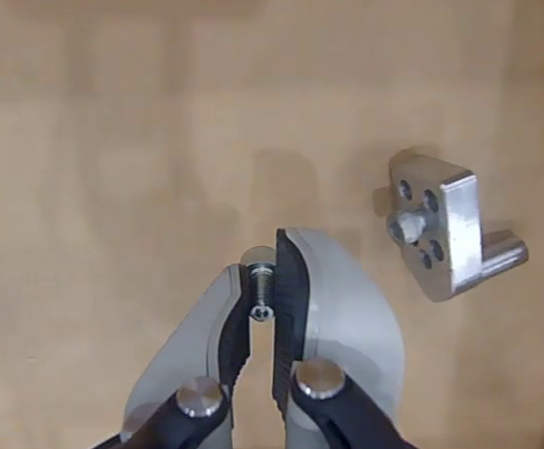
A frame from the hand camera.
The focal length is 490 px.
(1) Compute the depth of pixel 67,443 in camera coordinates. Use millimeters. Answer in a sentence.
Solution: From the lens, pixel 67,443 is about 179 millimeters away.
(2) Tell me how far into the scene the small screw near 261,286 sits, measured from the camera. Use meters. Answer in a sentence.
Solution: The z-distance from the camera to the small screw near 261,286 is 0.124 meters.
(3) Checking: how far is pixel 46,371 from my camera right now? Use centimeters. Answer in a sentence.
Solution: Pixel 46,371 has a depth from the camera of 16.5 centimeters.
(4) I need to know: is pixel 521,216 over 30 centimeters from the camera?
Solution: No.
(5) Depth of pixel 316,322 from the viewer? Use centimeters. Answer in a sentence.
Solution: The distance from the camera to pixel 316,322 is 10.1 centimeters.
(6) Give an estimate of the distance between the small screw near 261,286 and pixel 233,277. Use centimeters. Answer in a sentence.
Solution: The 3D distance between the small screw near 261,286 and pixel 233,277 comes to 0.9 centimeters.
